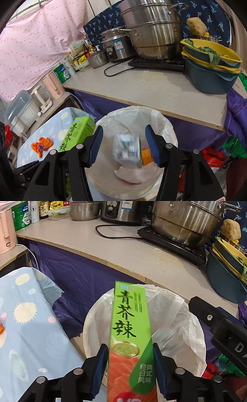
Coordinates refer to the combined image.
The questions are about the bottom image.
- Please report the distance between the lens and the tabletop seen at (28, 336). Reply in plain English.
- I'd say 0.210 m.
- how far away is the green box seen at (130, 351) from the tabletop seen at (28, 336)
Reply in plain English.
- Around 0.231 m, point to point.
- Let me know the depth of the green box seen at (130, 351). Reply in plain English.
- The camera is 0.099 m from the green box seen at (130, 351).
